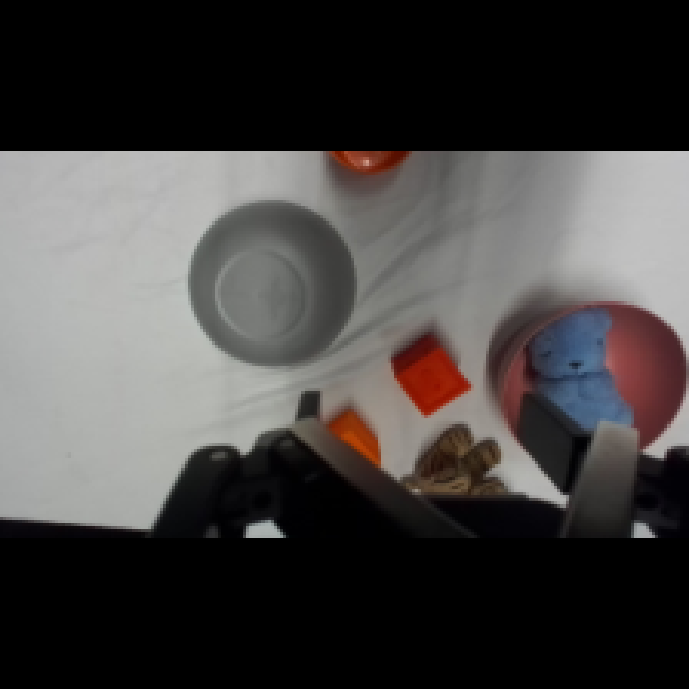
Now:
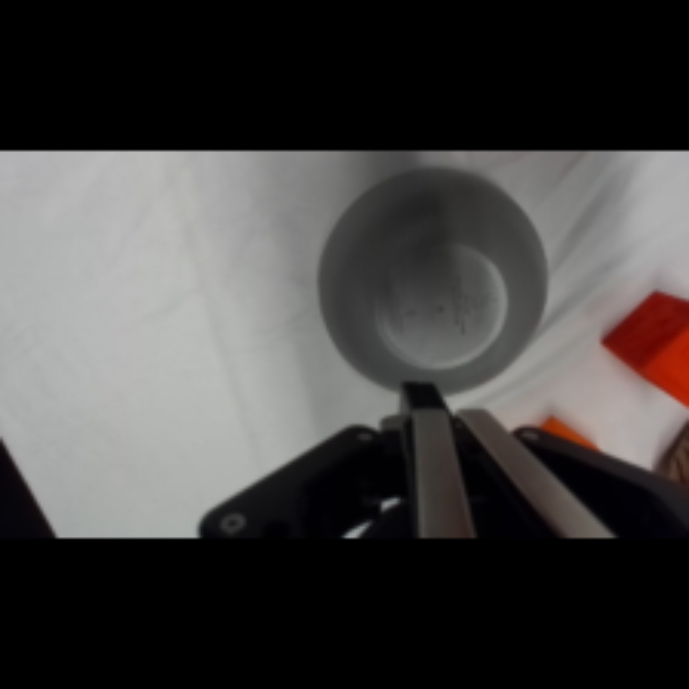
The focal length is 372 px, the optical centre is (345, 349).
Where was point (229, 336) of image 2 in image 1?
[115, 283]
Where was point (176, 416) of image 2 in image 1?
[54, 337]
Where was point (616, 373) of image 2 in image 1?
[398, 386]
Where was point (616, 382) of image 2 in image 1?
[397, 393]
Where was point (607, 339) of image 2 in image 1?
[393, 359]
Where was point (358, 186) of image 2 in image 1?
[238, 200]
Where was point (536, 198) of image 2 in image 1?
[359, 246]
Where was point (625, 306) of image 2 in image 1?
[408, 337]
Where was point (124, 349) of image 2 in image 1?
[23, 269]
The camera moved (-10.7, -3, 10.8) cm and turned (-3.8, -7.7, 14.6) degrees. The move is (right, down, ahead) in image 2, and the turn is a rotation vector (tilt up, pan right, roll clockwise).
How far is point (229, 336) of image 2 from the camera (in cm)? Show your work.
Match in image 1: (115, 283)
Lens distortion: small
With the camera's turn undone = (115, 283) rotated by (3.8, 7.7, -14.6) degrees = (166, 314)
Disparity in x = 166 − 229 = -63 px
Pixels from centre = 166 − 345 = -179 px
Depth = (focal length × move right − pixels from centre × move ahead) ÷ disparity = (372 × (-10.7) − (-179) × 10.8) ÷ (-63) = (-3980.4 − (-1933.2)) ÷ (-63) = -2047.2 ÷ (-63) = 32.5 cm
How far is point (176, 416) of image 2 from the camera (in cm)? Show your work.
Match in image 1: (54, 337)
Lens distortion: small
With the camera's turn undone = (54, 337) rotated by (3.8, 7.7, -14.6) degrees = (130, 376)
Disparity in x = 130 − 176 = -46 px
Pixels from centre = 130 − 345 = -215 px
Depth = (focal length × move right − pixels from centre × move ahead) ÷ disparity = (372 × (-10.7) − (-215) × 10.8) ÷ (-46) = (-3980.4 − (-2322)) ÷ (-46) = -1658.4 ÷ (-46) = 36.1 cm
